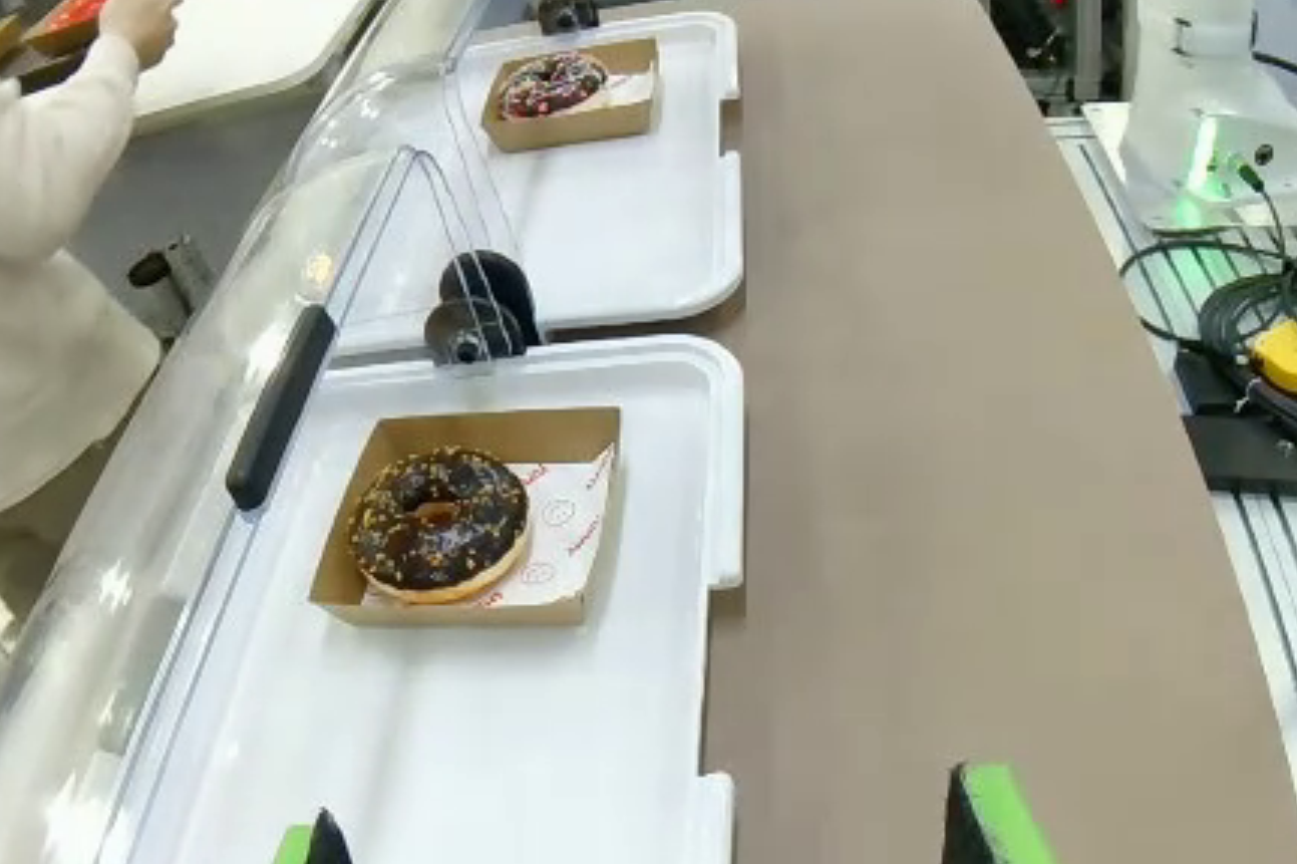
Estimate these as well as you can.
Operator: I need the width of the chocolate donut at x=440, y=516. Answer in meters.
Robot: 0.091 meters
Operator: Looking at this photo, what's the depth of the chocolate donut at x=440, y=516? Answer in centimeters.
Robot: 55.1 centimeters
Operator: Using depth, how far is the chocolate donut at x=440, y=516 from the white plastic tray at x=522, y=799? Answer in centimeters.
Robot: 15.8 centimeters
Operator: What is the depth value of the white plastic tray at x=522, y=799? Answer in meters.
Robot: 0.458 meters
